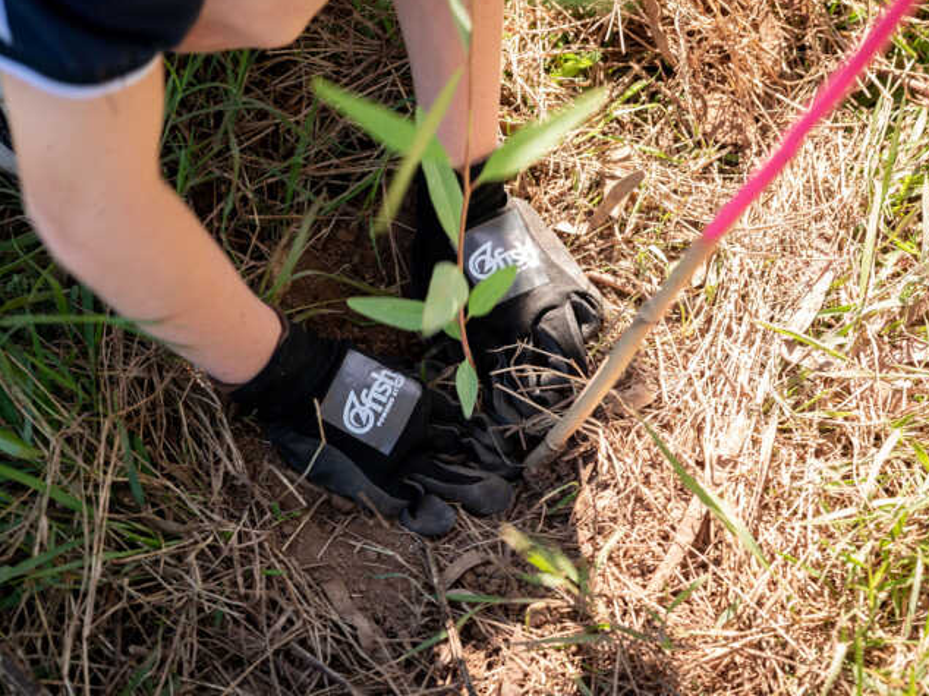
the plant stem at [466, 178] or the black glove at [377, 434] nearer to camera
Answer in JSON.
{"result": "plant stem"}
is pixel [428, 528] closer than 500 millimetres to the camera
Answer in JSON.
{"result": false}
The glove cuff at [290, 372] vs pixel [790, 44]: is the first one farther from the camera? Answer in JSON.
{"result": false}
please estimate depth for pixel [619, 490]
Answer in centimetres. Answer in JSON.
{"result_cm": 82.9}
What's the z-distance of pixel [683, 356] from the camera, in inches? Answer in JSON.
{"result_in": 35.0}
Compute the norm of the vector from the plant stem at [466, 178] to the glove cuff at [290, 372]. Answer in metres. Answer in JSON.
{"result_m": 0.266}
